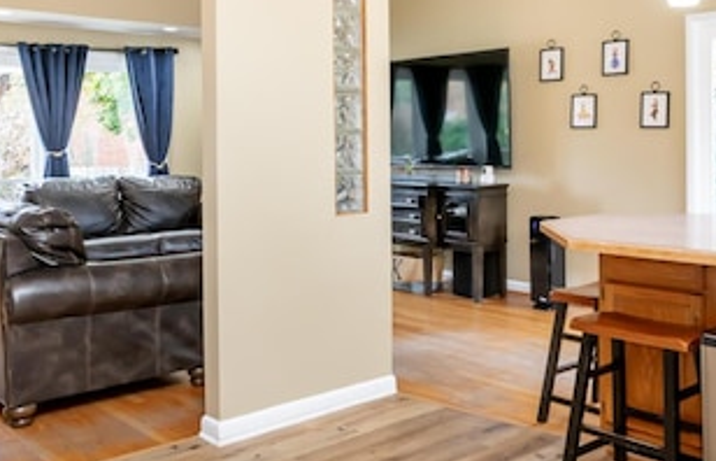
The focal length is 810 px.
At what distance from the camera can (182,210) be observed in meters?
5.18

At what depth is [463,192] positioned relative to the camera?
20.5 ft

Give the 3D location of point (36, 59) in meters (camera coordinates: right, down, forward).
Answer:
(-2.74, -1.46, 6.87)

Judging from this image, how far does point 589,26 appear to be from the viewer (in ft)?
18.9

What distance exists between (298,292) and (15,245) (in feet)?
4.06

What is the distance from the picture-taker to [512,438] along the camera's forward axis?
3383mm

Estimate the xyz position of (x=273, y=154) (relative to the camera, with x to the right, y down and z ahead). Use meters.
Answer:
(-0.36, -0.32, 3.43)

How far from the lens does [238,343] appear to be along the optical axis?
339 centimetres

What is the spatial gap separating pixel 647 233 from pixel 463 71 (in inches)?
155

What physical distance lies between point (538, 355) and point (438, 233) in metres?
1.95

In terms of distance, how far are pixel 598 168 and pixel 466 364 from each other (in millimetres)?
2099

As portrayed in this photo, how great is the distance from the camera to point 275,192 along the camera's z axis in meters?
3.46

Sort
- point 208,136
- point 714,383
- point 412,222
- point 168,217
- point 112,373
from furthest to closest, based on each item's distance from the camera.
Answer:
point 412,222, point 168,217, point 112,373, point 208,136, point 714,383

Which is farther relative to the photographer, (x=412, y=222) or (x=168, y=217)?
(x=412, y=222)

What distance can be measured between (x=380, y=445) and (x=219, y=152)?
1329mm

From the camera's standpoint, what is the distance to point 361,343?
12.6 feet

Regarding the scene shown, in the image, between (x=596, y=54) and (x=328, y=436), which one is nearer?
(x=328, y=436)

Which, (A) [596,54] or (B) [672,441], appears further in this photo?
(A) [596,54]

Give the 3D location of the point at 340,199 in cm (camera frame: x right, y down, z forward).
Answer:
(-8, -15, 375)

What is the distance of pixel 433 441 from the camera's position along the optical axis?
11.1 feet

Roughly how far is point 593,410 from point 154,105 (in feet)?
17.8

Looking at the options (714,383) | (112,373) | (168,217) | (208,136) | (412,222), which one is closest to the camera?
(714,383)

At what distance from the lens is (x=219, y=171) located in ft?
10.8
